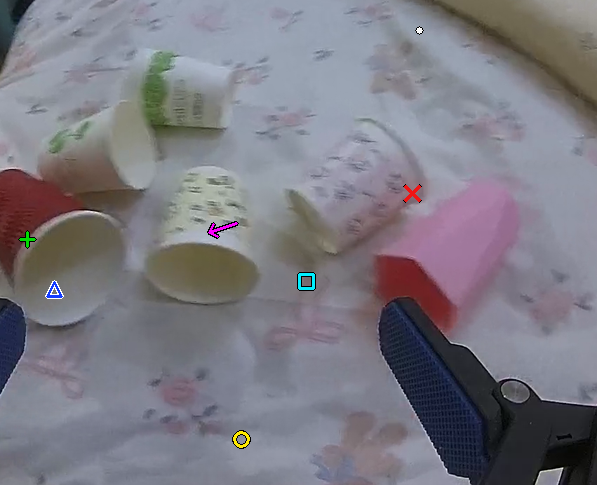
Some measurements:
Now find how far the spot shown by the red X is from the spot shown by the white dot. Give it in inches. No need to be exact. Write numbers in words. Nine inches
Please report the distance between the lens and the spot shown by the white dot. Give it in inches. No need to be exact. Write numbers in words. Sixteen inches
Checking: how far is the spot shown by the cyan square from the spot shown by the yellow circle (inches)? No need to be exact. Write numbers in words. Four inches
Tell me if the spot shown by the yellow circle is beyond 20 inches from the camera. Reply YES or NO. NO
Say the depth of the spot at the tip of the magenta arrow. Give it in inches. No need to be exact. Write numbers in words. Nine inches
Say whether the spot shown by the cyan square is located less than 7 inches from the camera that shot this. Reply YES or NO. NO
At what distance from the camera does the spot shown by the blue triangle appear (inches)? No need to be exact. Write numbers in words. Ten inches
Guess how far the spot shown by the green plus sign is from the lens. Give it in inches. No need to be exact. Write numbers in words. Eight inches
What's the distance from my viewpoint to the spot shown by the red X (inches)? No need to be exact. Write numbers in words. Eleven inches
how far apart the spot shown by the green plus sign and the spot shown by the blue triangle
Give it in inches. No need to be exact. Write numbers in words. Two inches
